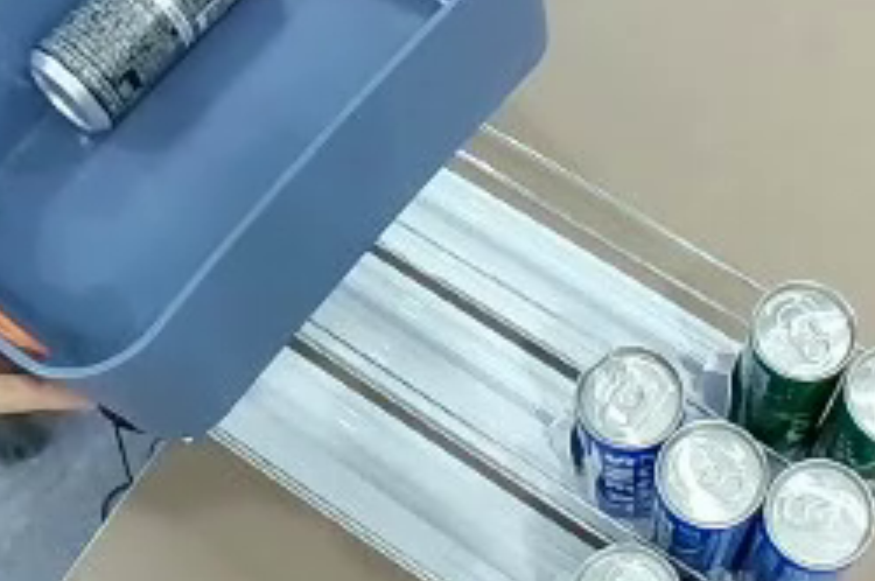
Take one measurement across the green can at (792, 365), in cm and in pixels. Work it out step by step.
Physical size ≈ 4.6 cm
Opposite edges: (746, 345), (836, 384)
Apparent size = √((836 - 746)² + (384 - 345)²) = 98 px
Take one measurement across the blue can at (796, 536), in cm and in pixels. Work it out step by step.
Physical size ≈ 4.7 cm
Opposite edges: (762, 524), (858, 558)
Apparent size = √((858 - 762)² + (558 - 524)²) = 102 px
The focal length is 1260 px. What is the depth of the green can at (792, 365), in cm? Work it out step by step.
Distance from the camera = focal length · physical size / apparent size = 1260 · 4.6 / 98 = 59.1 cm
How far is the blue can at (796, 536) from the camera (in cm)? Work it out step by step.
Distance from the camera = focal length · physical size / apparent size = 1260 · 4.7 / 102 = 58.1 cm
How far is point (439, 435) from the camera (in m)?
0.724
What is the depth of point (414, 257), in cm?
75.4
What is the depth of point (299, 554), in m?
0.709
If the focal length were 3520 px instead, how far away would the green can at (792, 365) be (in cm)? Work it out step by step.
Distance from the camera = focal length · physical size / apparent size = 3520 · 4.6 / 98 = 165.2 cm
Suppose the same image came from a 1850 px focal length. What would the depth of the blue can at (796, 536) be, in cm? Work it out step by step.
Distance from the camera = focal length · physical size / apparent size = 1850 · 4.7 / 102 = 85.2 cm
